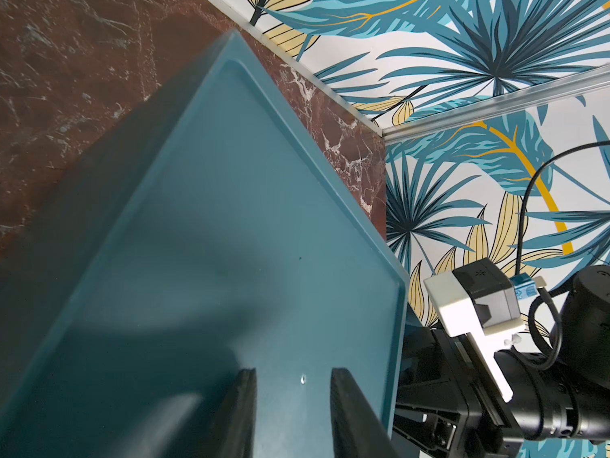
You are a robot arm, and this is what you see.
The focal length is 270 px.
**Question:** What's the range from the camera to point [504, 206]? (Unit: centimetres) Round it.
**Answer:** 68

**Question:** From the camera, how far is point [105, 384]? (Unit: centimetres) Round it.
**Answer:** 6

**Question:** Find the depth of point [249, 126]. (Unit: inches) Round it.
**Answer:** 4

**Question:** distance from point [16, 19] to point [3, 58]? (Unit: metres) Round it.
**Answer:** 0.03

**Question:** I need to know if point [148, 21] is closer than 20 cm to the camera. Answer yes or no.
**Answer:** no

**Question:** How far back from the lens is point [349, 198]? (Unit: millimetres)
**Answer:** 156

